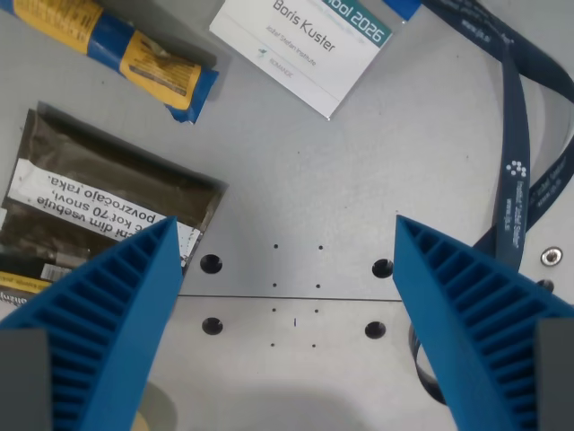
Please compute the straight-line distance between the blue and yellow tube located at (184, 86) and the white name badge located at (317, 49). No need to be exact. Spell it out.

Nine centimetres

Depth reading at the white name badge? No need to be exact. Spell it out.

Thirty-seven centimetres

